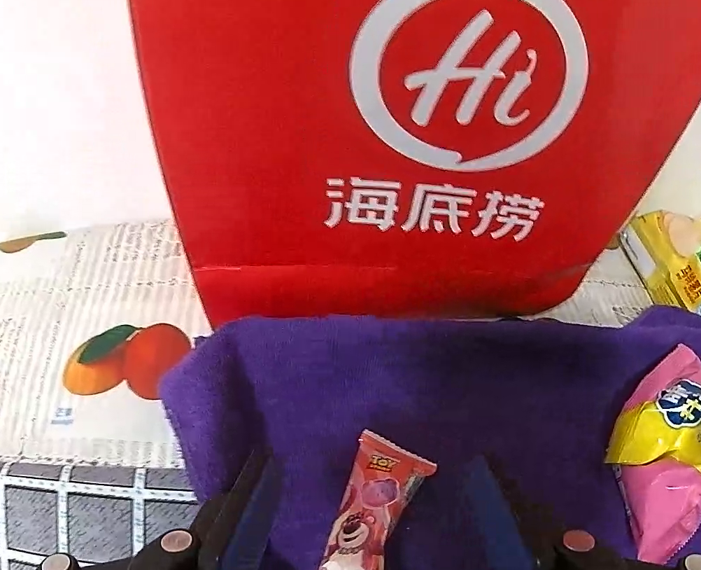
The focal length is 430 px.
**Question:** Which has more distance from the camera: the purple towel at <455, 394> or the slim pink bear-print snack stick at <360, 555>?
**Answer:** The purple towel.

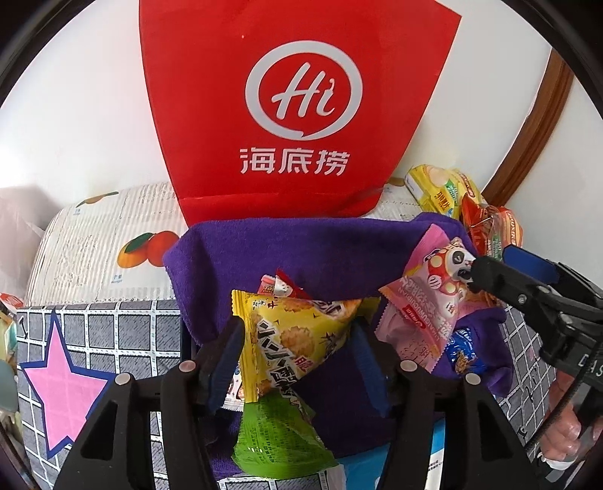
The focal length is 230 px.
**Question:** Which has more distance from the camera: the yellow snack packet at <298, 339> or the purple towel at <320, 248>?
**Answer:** The purple towel.

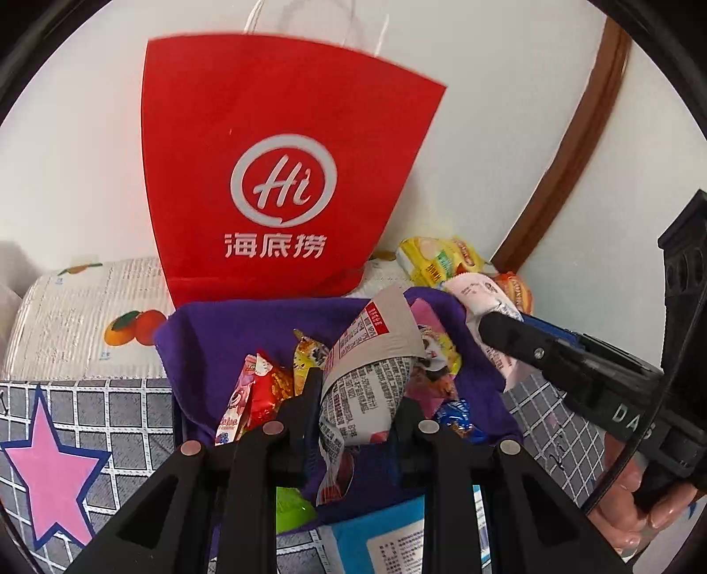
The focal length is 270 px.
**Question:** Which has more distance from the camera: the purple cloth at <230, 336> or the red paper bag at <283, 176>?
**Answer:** The purple cloth.

